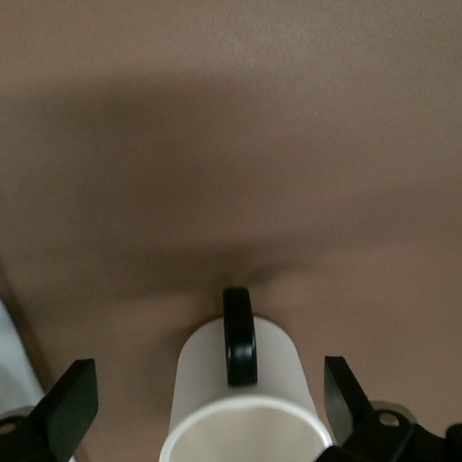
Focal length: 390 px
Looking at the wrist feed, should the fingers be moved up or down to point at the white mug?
down
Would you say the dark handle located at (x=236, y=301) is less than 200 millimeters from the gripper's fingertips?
yes
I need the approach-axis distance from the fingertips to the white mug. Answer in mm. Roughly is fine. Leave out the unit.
41
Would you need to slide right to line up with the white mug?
yes
